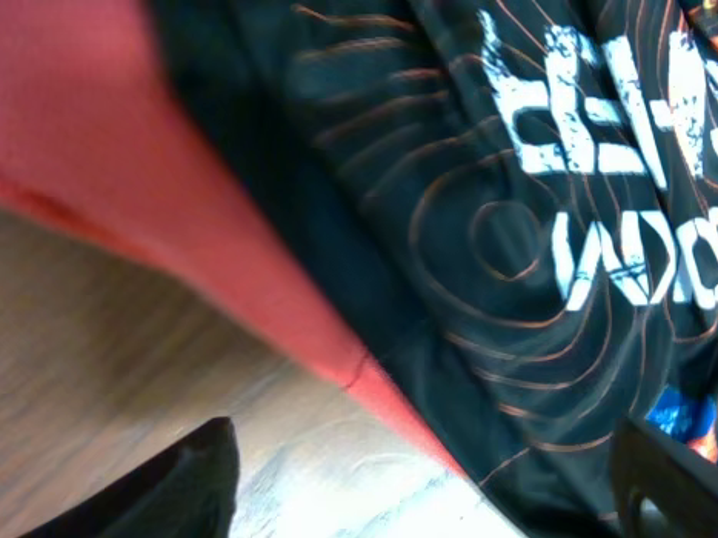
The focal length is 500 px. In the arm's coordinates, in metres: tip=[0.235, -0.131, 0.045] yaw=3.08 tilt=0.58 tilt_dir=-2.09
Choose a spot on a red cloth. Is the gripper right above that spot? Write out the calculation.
Red cloth: pixel (80, 146)
Spot straight below the gripper: (370, 409)
Error right in the picture ≈ -0.073 m
Error up in the picture ≈ 0.068 m
Picture right, in the arm's axes = (cos(yaw), sin(yaw)) = (cos(3.08), sin(3.08)) = (-0.998, 0.062)
Picture up, in the arm's axes = (-sin(yaw), cos(yaw)) = (-0.062, -0.998)
Move = error right * picture right + error up * picture up = -0.073 * (-0.998, 0.062) + 0.068 * (-0.062, -0.998) = (0.069, -0.072) m
Target = tip + move = (0.235, -0.131) + (0.069, -0.072) = (0.304, -0.203) m
Length of the move = sqrt(0.069^2 + (-0.072)^2) = 0.100 m
Lined up (within 0.02 m)? 0.100 >= 0.02, so no
